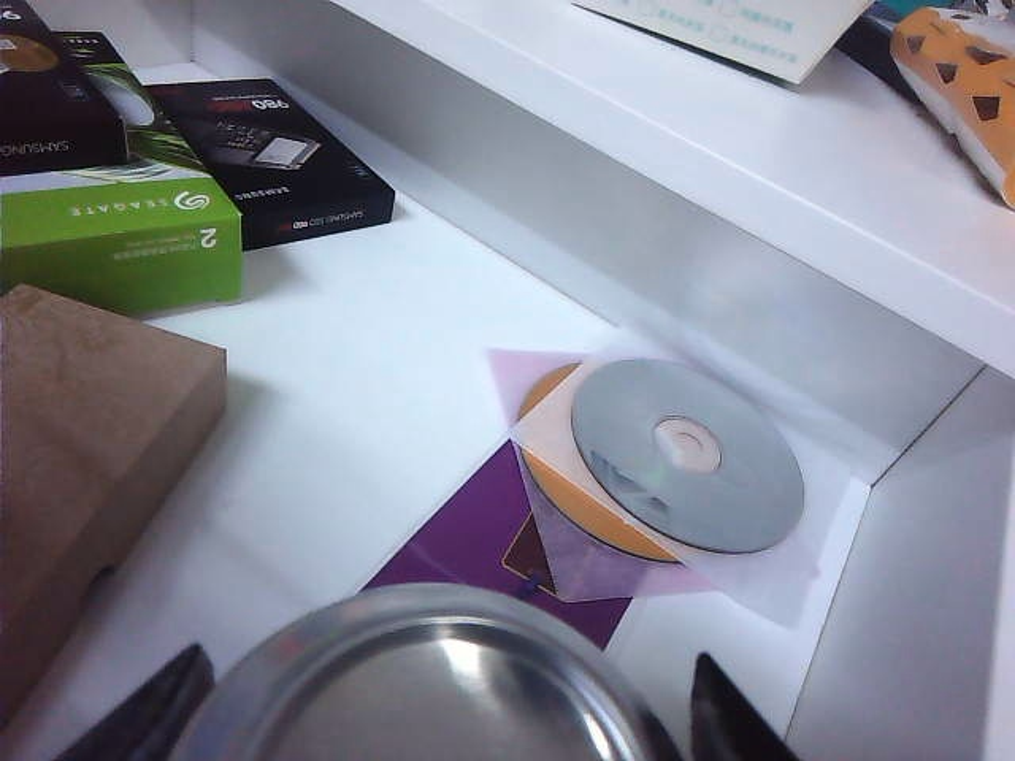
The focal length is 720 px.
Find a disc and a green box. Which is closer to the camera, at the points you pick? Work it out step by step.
Disc: at (692, 460), depth ≈ 34.6 cm
Green box: at (138, 237), depth ≈ 29.3 cm
Comparison: 29.3 < 34.6
Closer: green box
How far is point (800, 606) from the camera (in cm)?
30.4
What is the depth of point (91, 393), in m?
0.247
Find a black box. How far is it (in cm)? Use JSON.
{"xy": [297, 186], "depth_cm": 39.7}
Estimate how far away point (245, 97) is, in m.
0.452
